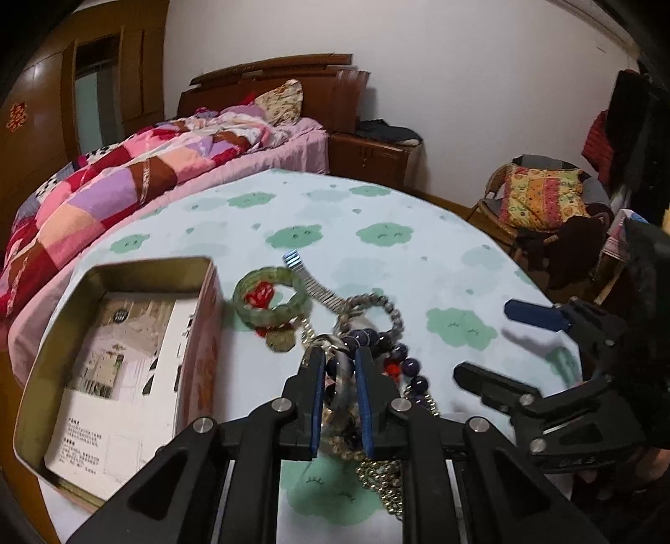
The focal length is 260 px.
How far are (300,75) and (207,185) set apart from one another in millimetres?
1245

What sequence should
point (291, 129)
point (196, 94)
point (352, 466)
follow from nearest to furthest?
point (352, 466) → point (291, 129) → point (196, 94)

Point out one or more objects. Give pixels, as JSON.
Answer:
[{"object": "dark bead strand", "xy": [392, 356]}]

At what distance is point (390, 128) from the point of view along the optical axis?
1.44 metres

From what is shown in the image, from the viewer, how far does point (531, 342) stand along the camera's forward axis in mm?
187

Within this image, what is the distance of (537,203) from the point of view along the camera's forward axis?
0.76 m

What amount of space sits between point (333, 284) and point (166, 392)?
0.552ft

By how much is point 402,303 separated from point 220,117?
1.57 m

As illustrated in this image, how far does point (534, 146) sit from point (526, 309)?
1.81m

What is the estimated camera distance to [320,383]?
93mm

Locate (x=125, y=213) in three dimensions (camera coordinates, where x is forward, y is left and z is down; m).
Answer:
(0.590, 0.680, -0.240)

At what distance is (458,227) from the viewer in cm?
32.1

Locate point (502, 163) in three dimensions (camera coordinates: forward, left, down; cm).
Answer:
(134.0, -112.3, -85.1)

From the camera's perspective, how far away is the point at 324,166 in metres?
1.49

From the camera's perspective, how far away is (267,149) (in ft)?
3.70

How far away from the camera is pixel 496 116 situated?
116.0 cm

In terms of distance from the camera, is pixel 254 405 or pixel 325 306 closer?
pixel 254 405

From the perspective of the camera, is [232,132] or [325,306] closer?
[325,306]
